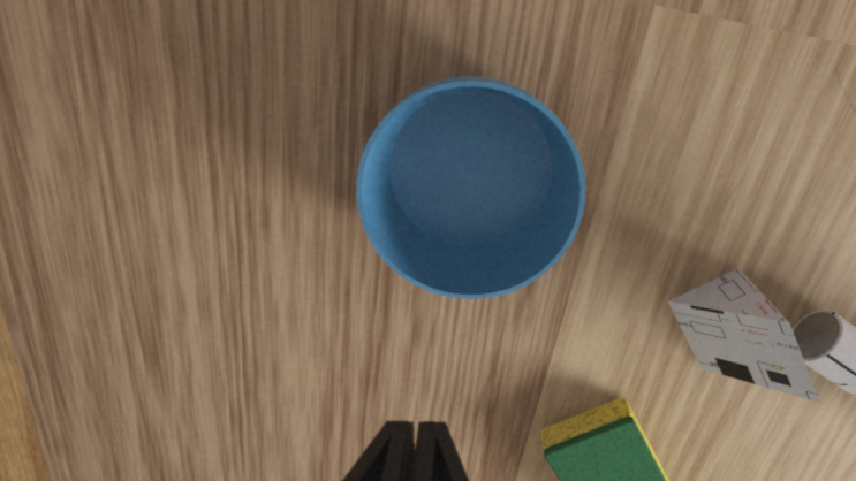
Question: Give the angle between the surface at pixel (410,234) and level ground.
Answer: 68 deg

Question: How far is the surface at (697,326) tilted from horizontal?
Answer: 54 deg

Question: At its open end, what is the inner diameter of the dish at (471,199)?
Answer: 9.9 centimeters

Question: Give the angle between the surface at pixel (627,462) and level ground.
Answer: 0 deg

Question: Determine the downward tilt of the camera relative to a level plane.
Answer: 66 deg

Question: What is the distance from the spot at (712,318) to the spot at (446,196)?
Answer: 16.0 centimeters

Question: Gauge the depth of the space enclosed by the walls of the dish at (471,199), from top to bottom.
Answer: 4.0 centimeters

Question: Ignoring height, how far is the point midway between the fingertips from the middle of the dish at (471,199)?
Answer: 1.4 centimeters

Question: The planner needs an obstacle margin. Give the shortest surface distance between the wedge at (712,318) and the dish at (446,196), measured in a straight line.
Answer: 9.0 centimeters

